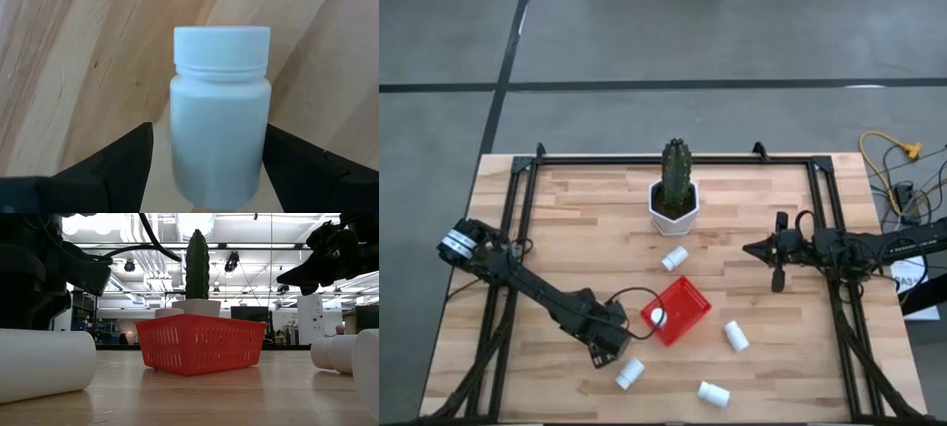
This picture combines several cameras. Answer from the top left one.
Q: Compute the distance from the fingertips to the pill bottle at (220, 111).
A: 1.2 inches
